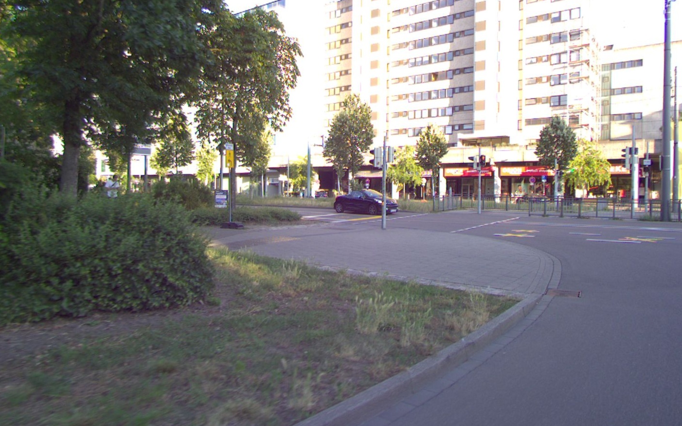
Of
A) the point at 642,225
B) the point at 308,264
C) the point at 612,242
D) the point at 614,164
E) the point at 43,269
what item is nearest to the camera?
the point at 43,269

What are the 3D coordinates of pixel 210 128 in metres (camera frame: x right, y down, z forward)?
(-5.33, -3.33, 19.36)

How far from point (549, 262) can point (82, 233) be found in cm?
869

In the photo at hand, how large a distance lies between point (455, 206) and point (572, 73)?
1753 inches

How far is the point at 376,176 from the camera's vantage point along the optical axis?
75.4m

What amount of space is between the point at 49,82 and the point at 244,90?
37.2 ft

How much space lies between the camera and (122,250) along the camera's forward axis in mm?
5124

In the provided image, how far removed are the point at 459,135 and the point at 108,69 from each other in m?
60.9

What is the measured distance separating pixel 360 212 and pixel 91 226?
73.6ft

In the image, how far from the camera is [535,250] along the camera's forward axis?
1197 cm

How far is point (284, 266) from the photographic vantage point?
825 centimetres

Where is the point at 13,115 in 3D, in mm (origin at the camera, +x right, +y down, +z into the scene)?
(-15676, -4490, 22468)

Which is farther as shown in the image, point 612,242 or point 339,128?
point 339,128

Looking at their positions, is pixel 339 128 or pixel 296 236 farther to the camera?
pixel 339 128

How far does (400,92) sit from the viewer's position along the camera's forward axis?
79.0 m

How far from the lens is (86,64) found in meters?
9.42

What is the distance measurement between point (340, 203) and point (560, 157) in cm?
1874

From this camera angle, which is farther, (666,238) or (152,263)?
(666,238)

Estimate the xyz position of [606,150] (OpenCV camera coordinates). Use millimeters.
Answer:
(27495, -6309, 50539)

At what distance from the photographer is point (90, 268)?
5.02 m

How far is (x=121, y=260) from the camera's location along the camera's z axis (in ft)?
16.9

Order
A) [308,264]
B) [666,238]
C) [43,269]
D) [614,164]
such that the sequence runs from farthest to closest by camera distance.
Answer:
[614,164], [666,238], [308,264], [43,269]

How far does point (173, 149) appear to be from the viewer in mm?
42725
